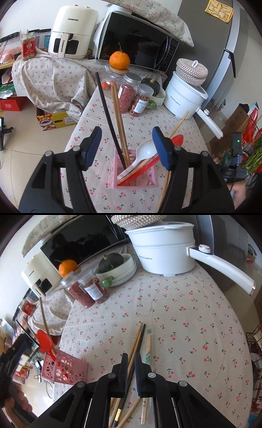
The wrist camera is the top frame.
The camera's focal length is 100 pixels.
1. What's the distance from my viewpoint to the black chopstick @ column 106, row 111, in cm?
13.8 centimeters
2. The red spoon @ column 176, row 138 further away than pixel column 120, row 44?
no
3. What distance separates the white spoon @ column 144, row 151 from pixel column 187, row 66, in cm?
37.4 centimeters
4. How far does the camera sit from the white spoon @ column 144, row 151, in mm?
156 millimeters
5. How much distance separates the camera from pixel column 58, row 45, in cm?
34.4 centimeters
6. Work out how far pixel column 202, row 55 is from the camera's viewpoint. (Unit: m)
0.498 meters
